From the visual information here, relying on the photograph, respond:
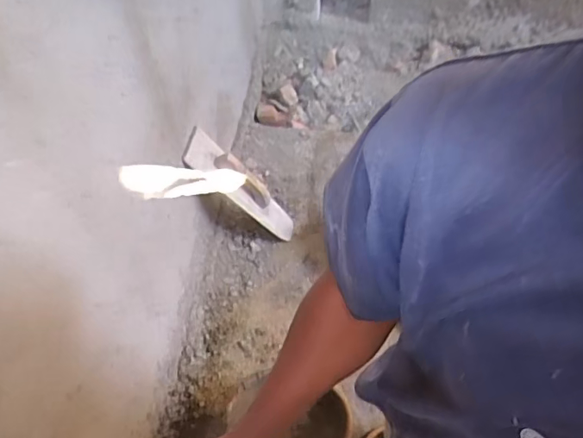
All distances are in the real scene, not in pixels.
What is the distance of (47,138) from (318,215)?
1011 millimetres

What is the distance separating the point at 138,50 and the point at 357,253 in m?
0.816

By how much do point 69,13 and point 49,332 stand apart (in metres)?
0.493

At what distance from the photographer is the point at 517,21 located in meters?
1.788

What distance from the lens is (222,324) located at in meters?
1.452

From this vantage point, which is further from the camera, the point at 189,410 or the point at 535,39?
the point at 535,39

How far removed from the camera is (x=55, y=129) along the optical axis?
77.6 cm

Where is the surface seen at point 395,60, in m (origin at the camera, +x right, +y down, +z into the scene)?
(0.391, -0.595, 1.941)

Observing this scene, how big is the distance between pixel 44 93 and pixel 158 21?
430 millimetres

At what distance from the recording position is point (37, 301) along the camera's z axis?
78.8 cm

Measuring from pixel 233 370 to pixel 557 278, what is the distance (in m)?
1.255

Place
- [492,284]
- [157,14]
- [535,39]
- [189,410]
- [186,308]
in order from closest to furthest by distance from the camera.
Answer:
[492,284] < [157,14] < [189,410] < [186,308] < [535,39]

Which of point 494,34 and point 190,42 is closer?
point 190,42

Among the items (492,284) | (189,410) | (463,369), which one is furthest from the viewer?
(189,410)

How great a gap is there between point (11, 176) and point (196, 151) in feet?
2.192

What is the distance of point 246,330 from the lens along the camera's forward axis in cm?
144.3

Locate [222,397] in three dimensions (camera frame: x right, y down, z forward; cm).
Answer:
(-17.7, 45.9, 133.0)

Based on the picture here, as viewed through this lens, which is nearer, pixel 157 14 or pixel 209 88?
pixel 157 14

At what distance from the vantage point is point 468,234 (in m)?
0.246

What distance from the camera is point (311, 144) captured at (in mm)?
1811

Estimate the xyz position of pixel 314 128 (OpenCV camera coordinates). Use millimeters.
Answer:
(82, -323, 1849)

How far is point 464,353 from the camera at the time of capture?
282 mm

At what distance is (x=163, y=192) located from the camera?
3.963 ft
